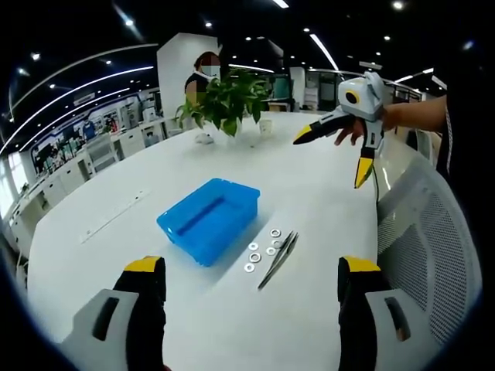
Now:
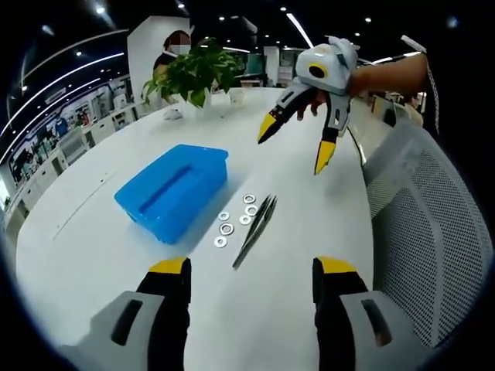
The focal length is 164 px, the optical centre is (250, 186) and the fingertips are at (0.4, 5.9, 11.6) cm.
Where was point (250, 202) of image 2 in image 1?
[276, 236]
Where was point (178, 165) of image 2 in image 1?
[213, 197]
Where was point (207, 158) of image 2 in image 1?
[241, 195]
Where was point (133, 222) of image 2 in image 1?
[171, 243]
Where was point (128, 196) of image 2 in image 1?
[169, 221]
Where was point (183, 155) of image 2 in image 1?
[218, 189]
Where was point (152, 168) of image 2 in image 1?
[190, 198]
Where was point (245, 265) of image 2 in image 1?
[269, 287]
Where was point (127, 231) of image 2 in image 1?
[164, 250]
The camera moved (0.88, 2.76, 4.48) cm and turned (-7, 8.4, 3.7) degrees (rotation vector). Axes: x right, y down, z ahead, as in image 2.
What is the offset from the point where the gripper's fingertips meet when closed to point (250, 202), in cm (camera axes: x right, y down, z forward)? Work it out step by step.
In image 1: (276, 236)
Lens distortion: too large to triangulate
Depth by eye ≈ 24.4 cm
Right of the camera ≈ 0.1 cm
Down from the camera ≈ 2.5 cm
Offset = (right, down, depth) - fingertips = (0.1, 2.5, 24.4) - (0.4, 5.9, 11.6) = (-0.3, -3.4, 12.8) cm
Between the fingers? no
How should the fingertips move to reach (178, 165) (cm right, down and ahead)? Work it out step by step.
In image 1: (213, 197)
Lens distortion: too large to triangulate
Depth by eye ≈ 30.5 cm
Right of the camera ≈ -14.5 cm
Down from the camera ≈ -4.1 cm
Offset = (right, down, depth) - fingertips = (-14.5, -4.1, 30.5) - (0.4, 5.9, 11.6) = (-14.9, -10.0, 18.9) cm
Between the fingers? no
